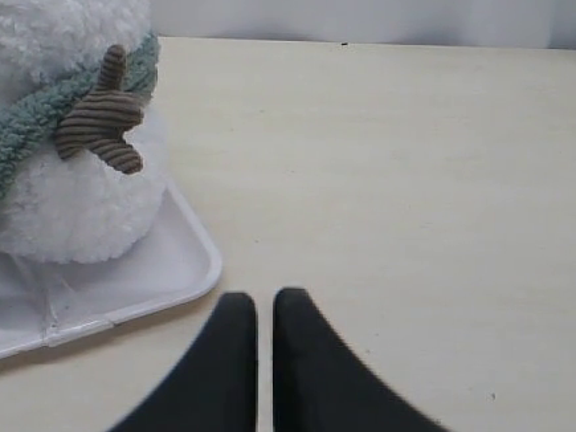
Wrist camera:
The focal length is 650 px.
depth to the point at (x=342, y=325) = 37.8cm
line length the point at (x=485, y=321) to the point at (x=494, y=172) = 17.2cm
the point at (x=485, y=321) observed depth = 39.4cm
